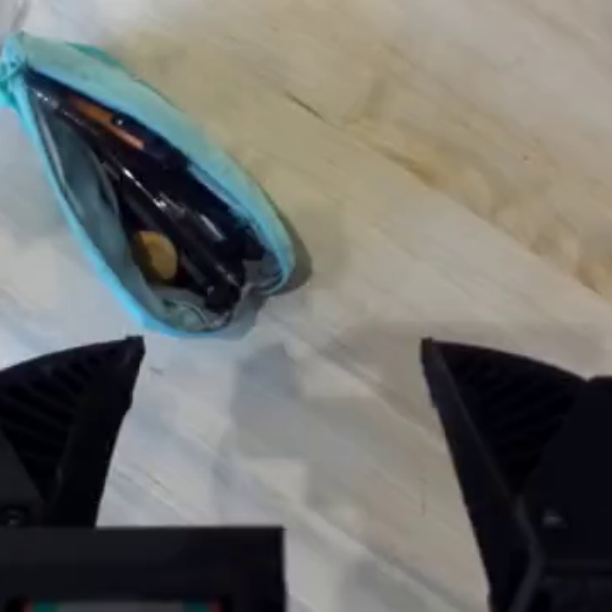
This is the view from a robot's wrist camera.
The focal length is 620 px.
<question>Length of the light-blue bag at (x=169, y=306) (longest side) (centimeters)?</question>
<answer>22.2 cm</answer>
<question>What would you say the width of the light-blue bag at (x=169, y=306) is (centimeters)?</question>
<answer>8.9 cm</answer>
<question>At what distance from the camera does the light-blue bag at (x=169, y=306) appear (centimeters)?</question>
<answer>37.1 cm</answer>
